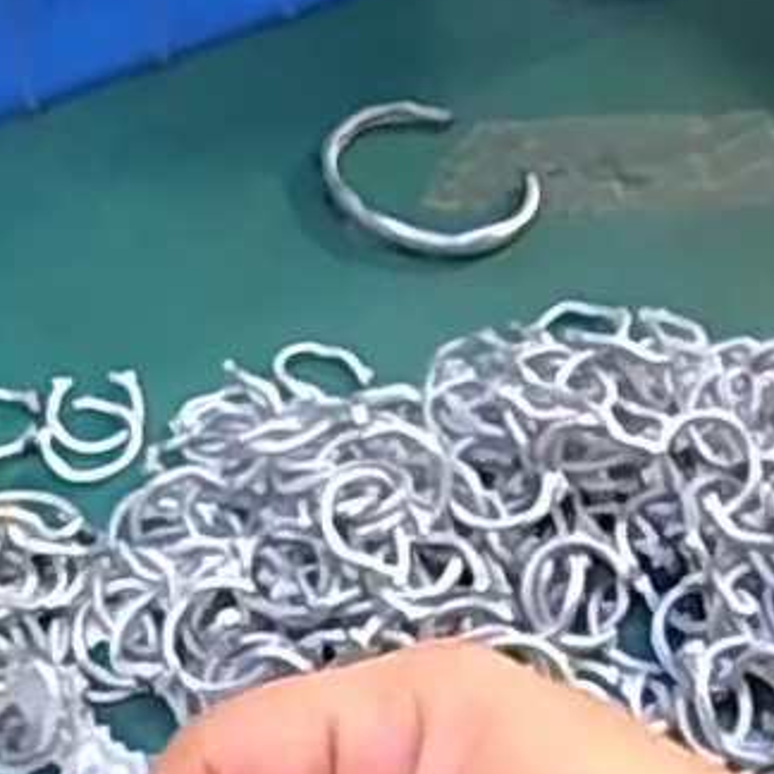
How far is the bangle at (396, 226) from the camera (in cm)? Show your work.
Endpoints: (341, 121), (510, 243)
Real span: about 6.1 cm
Apparent span = sqrt((510 - 341)^2 + (243 - 121)^2) = 208 px
Focal length: about 1530 px
Distance = focal length * real span / apparent span = 1530 * 6.1 / 208 = 44.9 cm
